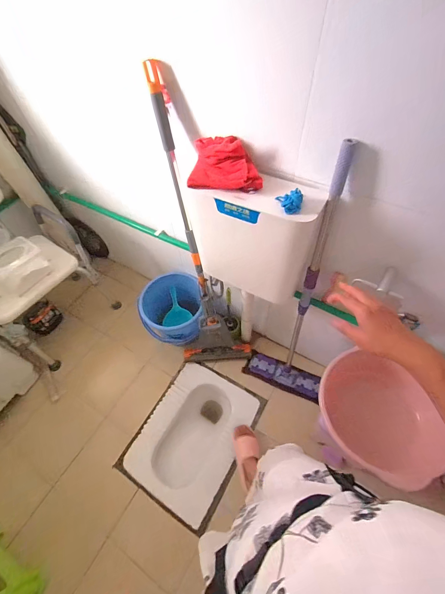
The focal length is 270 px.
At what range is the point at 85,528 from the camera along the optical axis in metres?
1.11

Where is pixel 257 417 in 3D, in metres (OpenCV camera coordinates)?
(0.161, 0.547, 1.232)

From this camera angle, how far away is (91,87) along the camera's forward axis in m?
1.06

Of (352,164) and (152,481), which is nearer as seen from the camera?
(352,164)

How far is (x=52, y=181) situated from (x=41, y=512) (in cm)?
146.3

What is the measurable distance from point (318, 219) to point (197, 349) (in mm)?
958

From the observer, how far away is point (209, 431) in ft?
4.04

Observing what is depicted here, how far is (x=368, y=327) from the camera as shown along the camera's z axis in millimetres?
390

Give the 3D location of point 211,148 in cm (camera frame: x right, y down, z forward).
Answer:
(-2.8, -36.4, 66.6)

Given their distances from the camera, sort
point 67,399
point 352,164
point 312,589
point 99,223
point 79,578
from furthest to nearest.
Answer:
point 99,223 → point 67,399 → point 79,578 → point 352,164 → point 312,589

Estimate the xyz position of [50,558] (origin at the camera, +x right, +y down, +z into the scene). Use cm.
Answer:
(-64.5, 98.2, 102.0)

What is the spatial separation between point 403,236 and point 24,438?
1.65 meters

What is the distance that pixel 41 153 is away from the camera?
4.042 ft

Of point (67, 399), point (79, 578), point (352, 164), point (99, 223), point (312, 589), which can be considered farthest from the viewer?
point (99, 223)

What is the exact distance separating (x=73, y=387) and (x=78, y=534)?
606mm

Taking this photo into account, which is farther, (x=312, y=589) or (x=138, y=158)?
(x=138, y=158)

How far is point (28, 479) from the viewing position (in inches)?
45.39

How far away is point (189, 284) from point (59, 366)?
0.79m

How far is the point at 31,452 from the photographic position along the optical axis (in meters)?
1.21

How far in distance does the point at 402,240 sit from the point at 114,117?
3.852 feet

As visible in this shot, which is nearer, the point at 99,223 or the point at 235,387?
the point at 235,387

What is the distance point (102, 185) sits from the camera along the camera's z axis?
133.6 cm

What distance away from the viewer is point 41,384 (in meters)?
1.32
